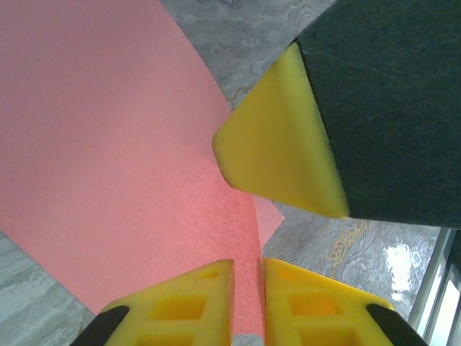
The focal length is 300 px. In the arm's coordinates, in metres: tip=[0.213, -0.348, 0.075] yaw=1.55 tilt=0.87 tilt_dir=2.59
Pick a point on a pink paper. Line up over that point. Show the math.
Pink paper: at (111, 192)
Spot straight below the gripper: (180, 265)
Gap right in the image ≈ -0.035 m
Gap up in the image ≈ 0.031 m
Image right, in the arm's axes = (cos(yaw), sin(yaw)) = (cos(1.55), sin(1.55)) = (0.021, 1.000)
Image up, in the arm's axes = (-sin(yaw), cos(yaw)) = (-1.000, 0.021)
Move = gap right × image right + gap up × image up = -0.035 × (0.021, 1.000) + 0.031 × (-1.000, 0.021) = (-0.032, -0.034) m
Target = tip + move = (0.213, -0.348) + (-0.032, -0.034) = (0.181, -0.382) m
Distance to move = √((-0.032)² + (-0.034)²) = 0.047 m
Lined up before the move (within 0.02 m)? 0.047 ≥ 0.02, so no
